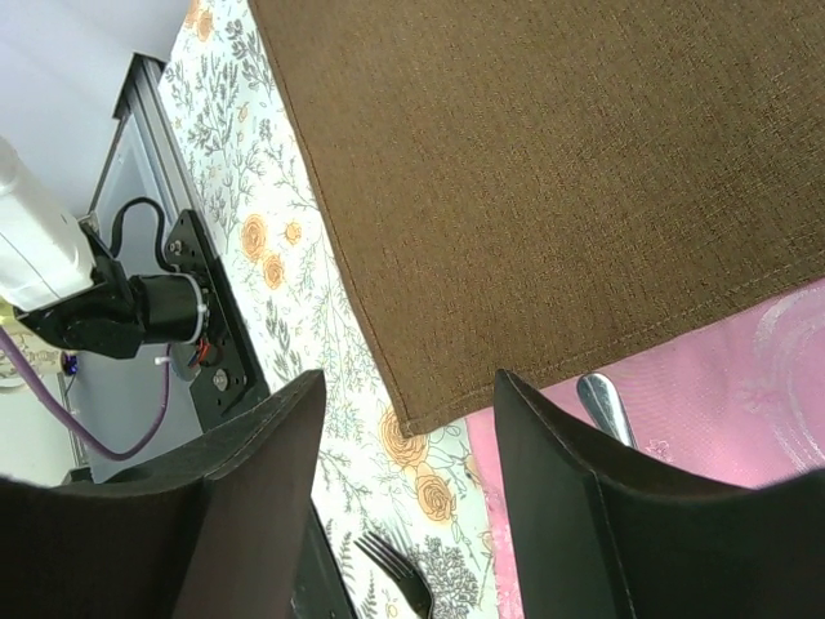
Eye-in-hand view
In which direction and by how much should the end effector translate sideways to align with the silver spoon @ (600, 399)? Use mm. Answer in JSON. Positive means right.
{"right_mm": 84}
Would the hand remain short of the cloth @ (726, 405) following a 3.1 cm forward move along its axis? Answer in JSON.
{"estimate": false}
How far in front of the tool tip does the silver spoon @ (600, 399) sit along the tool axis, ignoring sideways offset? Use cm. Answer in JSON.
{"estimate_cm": 3.5}
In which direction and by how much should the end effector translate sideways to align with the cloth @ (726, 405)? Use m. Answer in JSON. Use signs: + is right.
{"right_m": 0.120}
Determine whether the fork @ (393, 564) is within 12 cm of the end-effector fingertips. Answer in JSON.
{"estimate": false}
